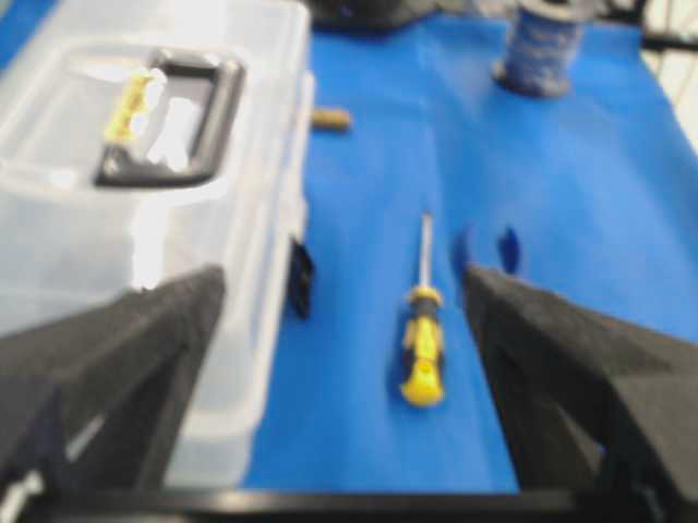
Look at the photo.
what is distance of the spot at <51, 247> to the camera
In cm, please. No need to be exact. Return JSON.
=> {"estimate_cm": 31}
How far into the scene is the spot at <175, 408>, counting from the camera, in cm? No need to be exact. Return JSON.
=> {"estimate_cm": 14}
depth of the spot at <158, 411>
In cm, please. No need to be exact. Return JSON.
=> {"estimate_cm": 13}
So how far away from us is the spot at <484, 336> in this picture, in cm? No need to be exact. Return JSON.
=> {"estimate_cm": 15}
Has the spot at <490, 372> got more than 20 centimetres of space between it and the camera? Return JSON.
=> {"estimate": false}
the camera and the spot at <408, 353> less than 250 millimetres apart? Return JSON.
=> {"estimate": false}
